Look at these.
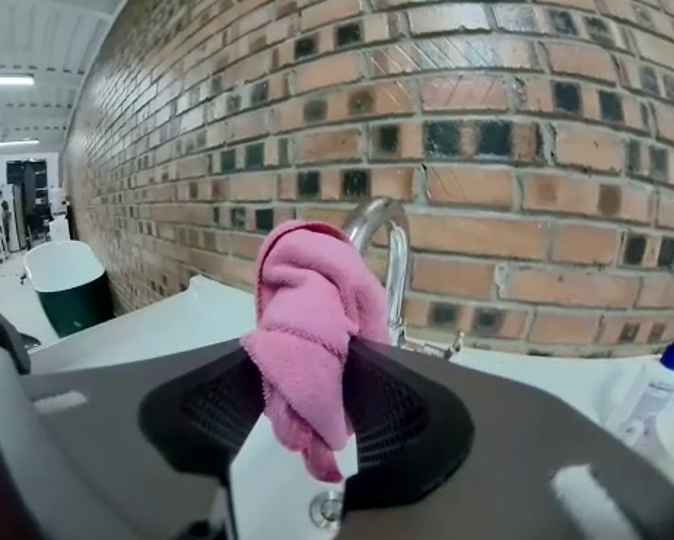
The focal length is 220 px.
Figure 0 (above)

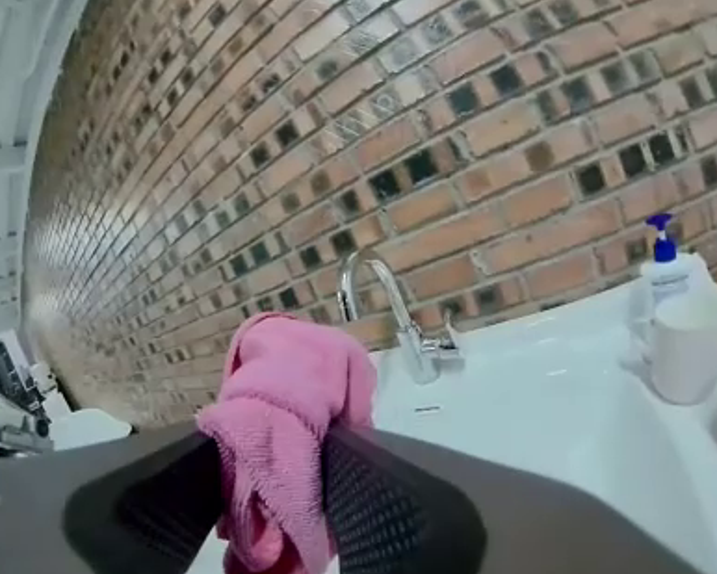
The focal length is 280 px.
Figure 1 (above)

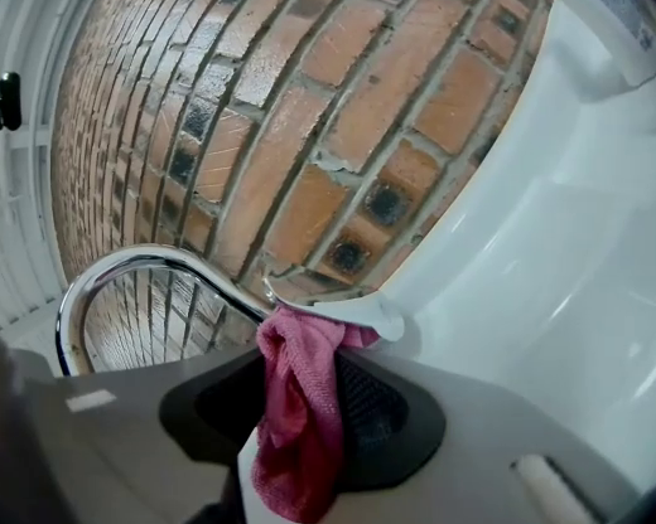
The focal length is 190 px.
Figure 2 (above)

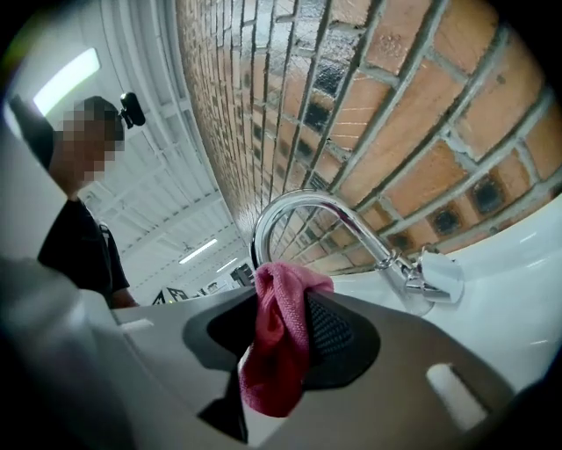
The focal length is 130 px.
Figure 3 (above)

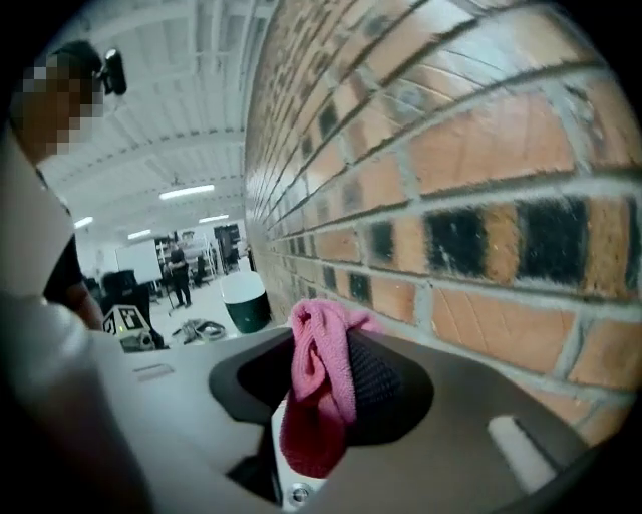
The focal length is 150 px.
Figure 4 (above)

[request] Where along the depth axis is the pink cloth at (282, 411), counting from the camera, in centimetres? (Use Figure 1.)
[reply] Around 8.7 centimeters.
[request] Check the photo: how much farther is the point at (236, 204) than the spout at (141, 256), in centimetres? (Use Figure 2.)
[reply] 8.2 centimeters.
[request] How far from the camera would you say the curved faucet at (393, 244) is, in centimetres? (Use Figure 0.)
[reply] Estimated at 22.9 centimeters.
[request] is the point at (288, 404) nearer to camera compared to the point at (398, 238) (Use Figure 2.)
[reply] Yes.
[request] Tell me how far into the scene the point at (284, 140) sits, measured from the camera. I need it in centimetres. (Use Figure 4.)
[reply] Approximately 33.7 centimeters.
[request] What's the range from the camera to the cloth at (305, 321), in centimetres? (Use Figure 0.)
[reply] Somewhere near 9.1 centimeters.
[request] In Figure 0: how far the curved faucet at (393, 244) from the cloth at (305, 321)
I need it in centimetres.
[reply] Straight line: 16.3 centimeters.
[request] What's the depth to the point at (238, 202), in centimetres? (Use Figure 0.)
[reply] I'd say 40.4 centimeters.
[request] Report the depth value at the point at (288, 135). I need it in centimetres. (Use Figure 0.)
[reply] Roughly 31.7 centimeters from the viewpoint.
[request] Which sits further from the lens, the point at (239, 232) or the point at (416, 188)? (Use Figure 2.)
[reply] The point at (239, 232), by depth.
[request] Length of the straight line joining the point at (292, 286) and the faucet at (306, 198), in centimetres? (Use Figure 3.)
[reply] Roughly 10.6 centimeters.
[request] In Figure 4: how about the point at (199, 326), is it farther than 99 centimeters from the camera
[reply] Yes.
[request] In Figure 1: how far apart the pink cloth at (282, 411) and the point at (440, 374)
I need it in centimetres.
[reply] Straight line: 45.0 centimeters.
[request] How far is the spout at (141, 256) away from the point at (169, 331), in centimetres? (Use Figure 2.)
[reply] Just about 35.3 centimeters.
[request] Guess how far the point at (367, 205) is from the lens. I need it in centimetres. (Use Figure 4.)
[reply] I'd estimate 15.8 centimeters.
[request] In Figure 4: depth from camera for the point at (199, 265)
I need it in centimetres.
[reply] It's roughly 408.7 centimeters from the lens.
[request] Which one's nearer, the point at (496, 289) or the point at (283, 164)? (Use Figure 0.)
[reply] The closer one is the point at (496, 289).
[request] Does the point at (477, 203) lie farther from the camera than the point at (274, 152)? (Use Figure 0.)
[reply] No.
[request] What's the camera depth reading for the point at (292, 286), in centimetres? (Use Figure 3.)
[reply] Maybe 9.1 centimeters.
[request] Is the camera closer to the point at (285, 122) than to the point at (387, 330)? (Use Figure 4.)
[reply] No.
